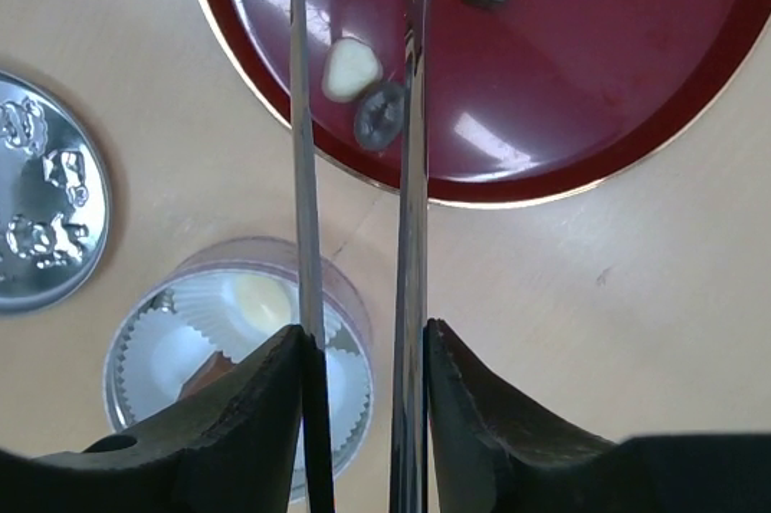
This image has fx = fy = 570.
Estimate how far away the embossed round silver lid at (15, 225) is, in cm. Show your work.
True size ~ 13.3 cm
Edges: (15, 78), (15, 313)
Size in the image = 313 - 78 = 235 px
Depth = focal length * true size / size in the image = 570 * 13.3 / 235 = 32.3 cm
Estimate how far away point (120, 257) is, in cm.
32.6
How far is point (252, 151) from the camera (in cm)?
31.4
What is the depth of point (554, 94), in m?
0.310
